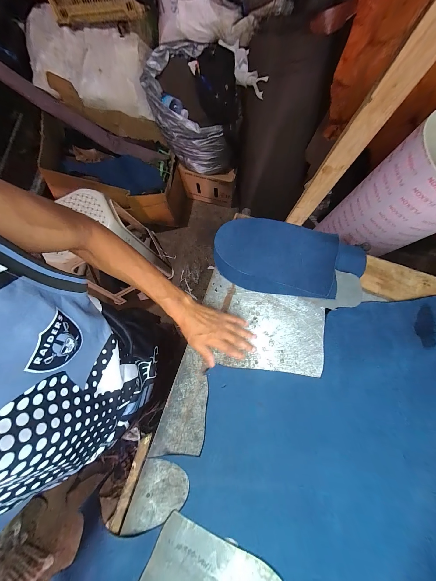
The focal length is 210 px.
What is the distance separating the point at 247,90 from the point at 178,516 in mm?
1466

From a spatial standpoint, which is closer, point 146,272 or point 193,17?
point 146,272

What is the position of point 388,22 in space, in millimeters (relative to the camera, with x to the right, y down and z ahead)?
(519, -819, 642)

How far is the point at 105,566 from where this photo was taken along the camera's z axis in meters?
0.389

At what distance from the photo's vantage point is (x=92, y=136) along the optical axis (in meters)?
1.176

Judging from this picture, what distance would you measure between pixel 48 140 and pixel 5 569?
2.115m

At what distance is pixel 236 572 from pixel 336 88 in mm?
1428

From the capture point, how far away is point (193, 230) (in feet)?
4.762

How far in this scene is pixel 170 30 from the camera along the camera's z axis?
3.104 ft

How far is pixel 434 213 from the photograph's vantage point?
581mm

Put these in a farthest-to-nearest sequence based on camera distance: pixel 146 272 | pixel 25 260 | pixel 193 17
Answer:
pixel 193 17 > pixel 146 272 > pixel 25 260

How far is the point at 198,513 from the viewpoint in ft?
1.377

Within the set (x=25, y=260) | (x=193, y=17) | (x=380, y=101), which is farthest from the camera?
(x=193, y=17)

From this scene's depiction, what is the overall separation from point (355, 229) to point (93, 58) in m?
1.515

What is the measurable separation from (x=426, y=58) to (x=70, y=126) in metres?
1.491

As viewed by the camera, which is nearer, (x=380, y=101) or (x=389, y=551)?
(x=380, y=101)

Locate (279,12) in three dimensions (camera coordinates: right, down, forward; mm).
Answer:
(248, -1131, 857)

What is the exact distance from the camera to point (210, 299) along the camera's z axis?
486 mm

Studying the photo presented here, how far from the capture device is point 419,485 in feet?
1.432

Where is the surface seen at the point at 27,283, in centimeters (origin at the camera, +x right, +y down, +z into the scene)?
(-18.0, -0.6, 19.9)

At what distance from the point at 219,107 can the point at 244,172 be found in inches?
13.34

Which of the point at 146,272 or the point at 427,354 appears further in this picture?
the point at 427,354

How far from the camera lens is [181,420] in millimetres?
444
